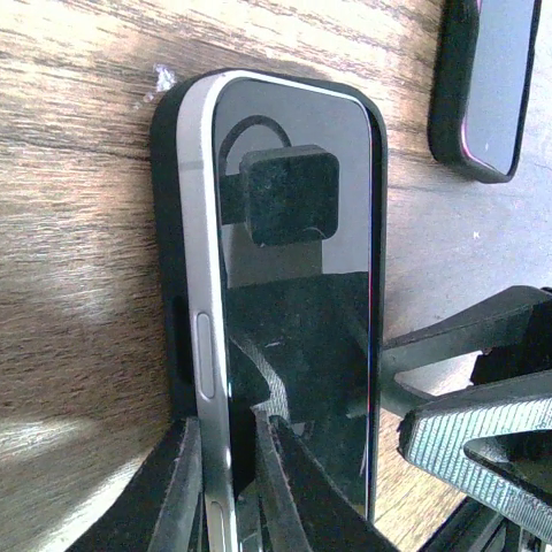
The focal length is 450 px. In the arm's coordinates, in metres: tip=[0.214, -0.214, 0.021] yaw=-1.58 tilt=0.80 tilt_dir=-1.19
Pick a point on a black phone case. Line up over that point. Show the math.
Black phone case: pixel (459, 23)
Going straight down, the gripper lands at: (228, 444)
Error right in the image ≈ 0.123 m
Error up in the image ≈ 0.115 m
Image right, in the arm's axes = (cos(yaw), sin(yaw)) = (cos(-1.58), sin(-1.58)) = (-0.009, -1.000)
Image up, in the arm's axes = (-sin(yaw), cos(yaw)) = (1.000, -0.009)
Move = error right · image right + error up · image up = 0.123 · (-0.009, -1.000) + 0.115 · (1.000, -0.009) = (0.114, -0.124) m
New position = tip + move = (0.214, -0.214) + (0.114, -0.124) = (0.328, -0.338) m
Distance to move = √(0.114² + (-0.124)²) = 0.168 m
Lined up already (within 0.02 m)? 0.168 ≥ 0.02, so no
